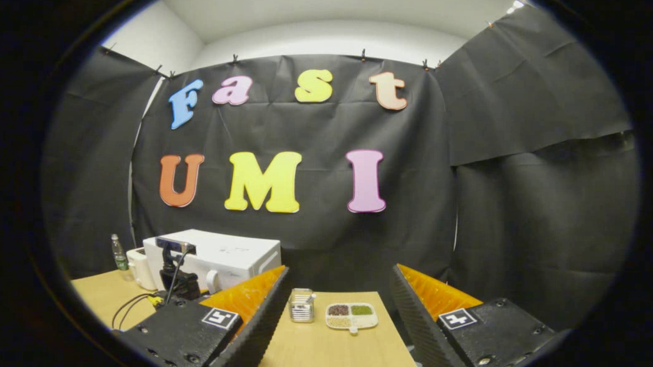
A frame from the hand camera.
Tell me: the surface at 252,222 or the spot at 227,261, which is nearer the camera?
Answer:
spot at 227,261
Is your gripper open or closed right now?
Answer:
Your gripper is open.
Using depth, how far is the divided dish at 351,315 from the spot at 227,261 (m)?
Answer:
0.435
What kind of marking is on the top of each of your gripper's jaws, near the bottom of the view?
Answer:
a black-and-white square marker
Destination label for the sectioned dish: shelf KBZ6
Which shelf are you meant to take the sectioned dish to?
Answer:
shelf KBZ6
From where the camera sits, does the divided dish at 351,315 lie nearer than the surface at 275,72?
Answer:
Yes.
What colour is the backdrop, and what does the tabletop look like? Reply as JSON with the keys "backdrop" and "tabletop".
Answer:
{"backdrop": "black", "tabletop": "light wood"}
